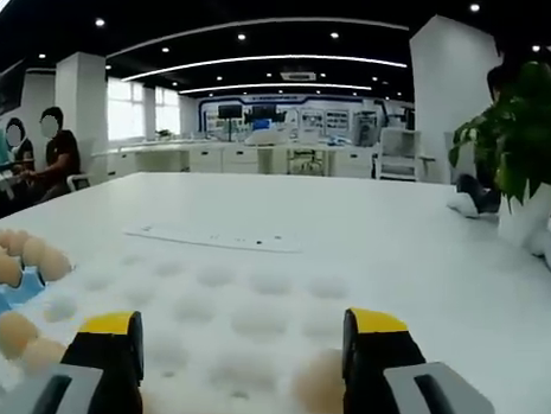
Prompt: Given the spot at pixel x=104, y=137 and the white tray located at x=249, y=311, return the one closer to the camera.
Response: The white tray located at x=249, y=311

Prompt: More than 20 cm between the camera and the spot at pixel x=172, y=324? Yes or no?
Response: No

